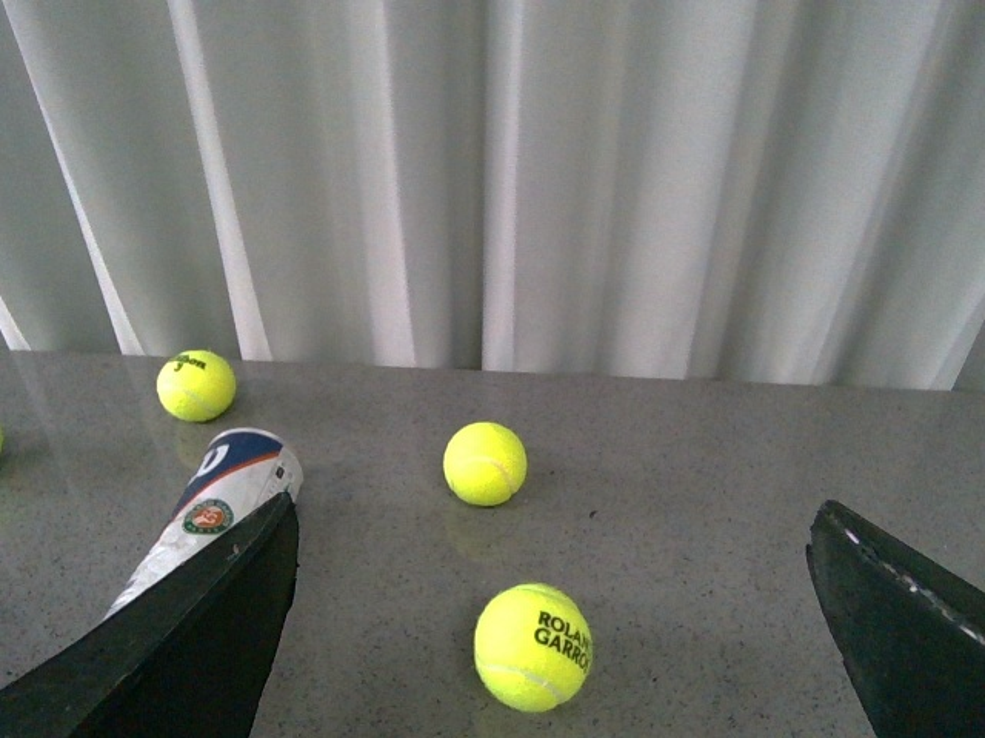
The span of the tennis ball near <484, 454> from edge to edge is 67 mm.
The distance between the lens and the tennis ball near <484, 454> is 480 mm.
